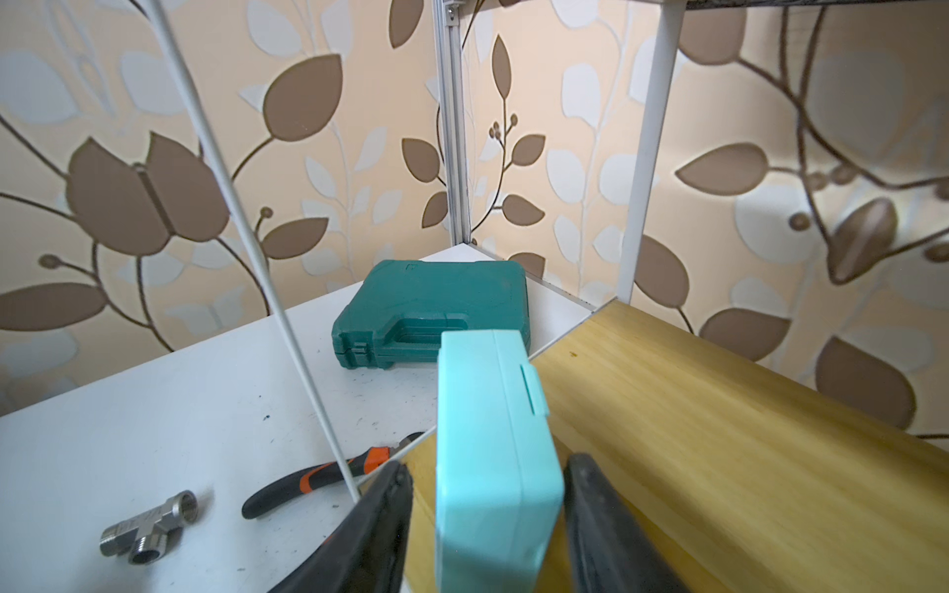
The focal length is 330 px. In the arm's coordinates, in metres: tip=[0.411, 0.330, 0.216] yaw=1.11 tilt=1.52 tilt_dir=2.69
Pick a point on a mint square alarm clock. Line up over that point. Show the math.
Mint square alarm clock: pixel (492, 452)
Where the gripper would land: (484, 479)
Offset right in the image: about 0.003 m
Offset up in the image: about -0.004 m
Image right, in the arm's axes = (cos(yaw), sin(yaw)) = (cos(1.11), sin(1.11)) = (0.445, 0.896)
Image up, in the arm's axes = (-sin(yaw), cos(yaw)) = (-0.896, 0.445)
Move = offset right * image right + offset up * image up = 0.003 * (0.445, 0.896) + (-0.004) * (-0.896, 0.445) = (0.005, 0.001) m
New position = tip + move = (0.411, 0.330) + (0.005, 0.001) = (0.416, 0.331) m
Length of the move = sqrt(0.005^2 + 0.001^2) = 0.005 m
Lined up before the move (within 0.02 m)? 0.005 < 0.02, so yes
